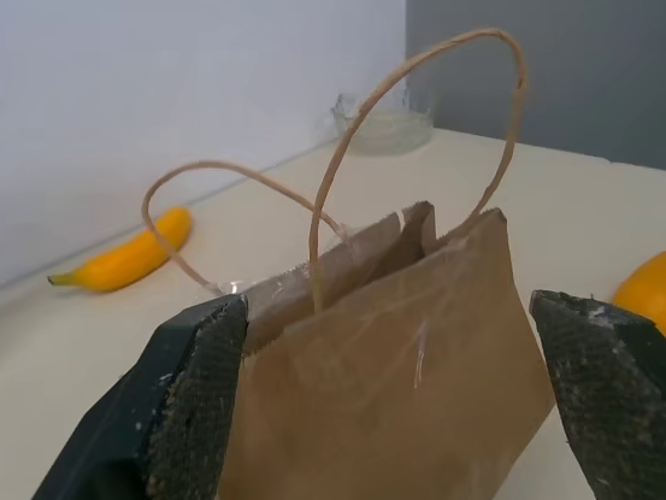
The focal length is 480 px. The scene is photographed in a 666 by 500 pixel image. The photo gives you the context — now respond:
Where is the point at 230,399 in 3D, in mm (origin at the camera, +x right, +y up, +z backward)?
(-18, -27, -87)

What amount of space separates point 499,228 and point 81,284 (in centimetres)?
43.5

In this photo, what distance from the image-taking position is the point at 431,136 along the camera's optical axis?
2.682 ft

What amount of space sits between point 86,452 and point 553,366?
0.081 meters

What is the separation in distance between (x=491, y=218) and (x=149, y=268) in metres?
0.413

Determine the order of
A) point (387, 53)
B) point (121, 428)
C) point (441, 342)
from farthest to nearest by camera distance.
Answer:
point (387, 53), point (441, 342), point (121, 428)

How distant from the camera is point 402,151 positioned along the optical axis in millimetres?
770

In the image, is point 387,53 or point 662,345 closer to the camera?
point 662,345

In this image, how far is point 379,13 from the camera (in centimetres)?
83.7

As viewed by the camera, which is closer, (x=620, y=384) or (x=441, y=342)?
(x=620, y=384)

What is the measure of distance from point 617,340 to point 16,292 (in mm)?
608

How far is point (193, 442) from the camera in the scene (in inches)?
2.76

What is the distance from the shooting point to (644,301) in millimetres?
338

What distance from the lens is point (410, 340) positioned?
6.44 inches

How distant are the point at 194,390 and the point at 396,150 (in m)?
0.730

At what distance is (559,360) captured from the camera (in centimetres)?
8.9

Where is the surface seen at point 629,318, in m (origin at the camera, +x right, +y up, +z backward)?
(0.048, -0.011, -0.076)

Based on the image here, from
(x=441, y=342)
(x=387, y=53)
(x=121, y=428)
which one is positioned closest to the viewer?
(x=121, y=428)

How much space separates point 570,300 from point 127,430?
77 mm

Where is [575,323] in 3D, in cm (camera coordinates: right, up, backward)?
(4.3, -1.3, -8.3)

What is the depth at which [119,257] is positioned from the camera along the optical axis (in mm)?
493

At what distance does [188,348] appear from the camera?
7.2 cm
